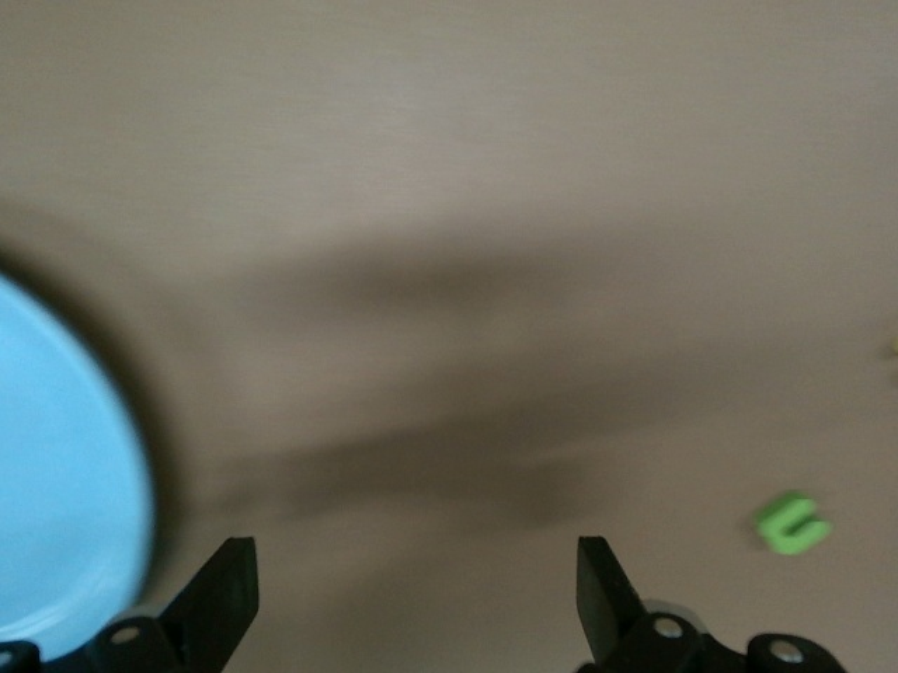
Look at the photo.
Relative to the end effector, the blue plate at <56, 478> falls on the left.
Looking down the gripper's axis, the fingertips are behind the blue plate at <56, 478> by 4 cm.
